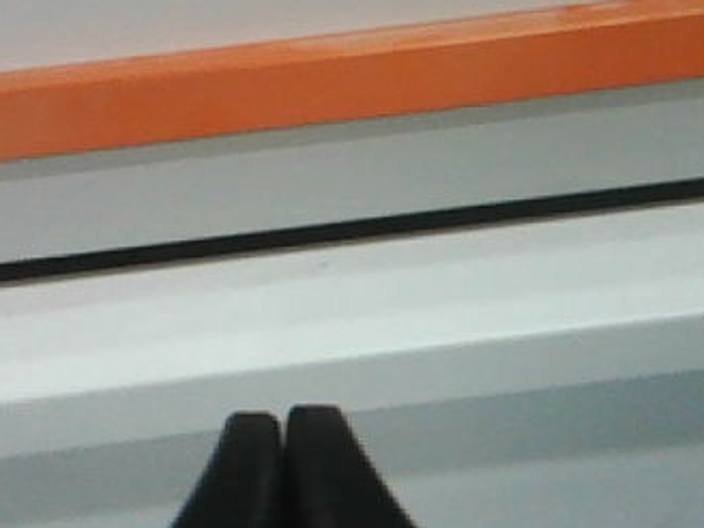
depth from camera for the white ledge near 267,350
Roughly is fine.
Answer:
30 cm
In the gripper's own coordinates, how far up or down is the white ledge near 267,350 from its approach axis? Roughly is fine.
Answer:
down 8 cm
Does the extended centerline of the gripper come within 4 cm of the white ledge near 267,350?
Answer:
no
